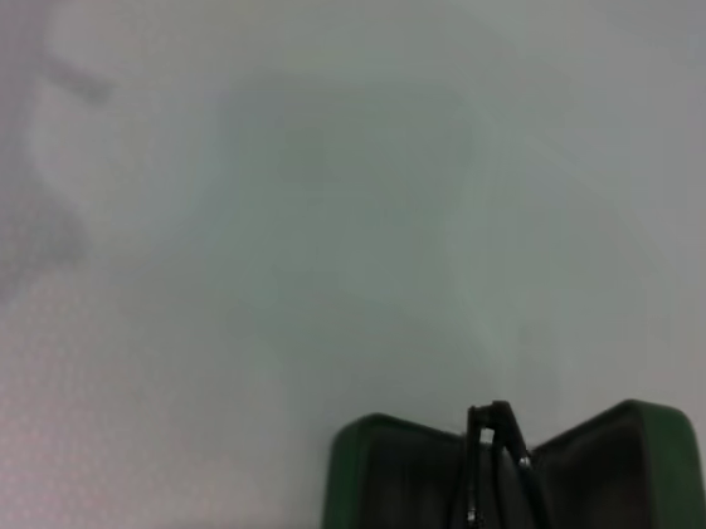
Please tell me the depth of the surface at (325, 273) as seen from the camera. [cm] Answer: 24.5 cm.
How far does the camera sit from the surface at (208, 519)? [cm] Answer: 19.6 cm.
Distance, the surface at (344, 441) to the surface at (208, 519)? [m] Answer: 0.044 m.
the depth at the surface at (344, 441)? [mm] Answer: 219 mm.
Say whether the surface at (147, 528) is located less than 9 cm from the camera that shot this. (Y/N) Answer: N.
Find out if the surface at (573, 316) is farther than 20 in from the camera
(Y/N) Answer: N.
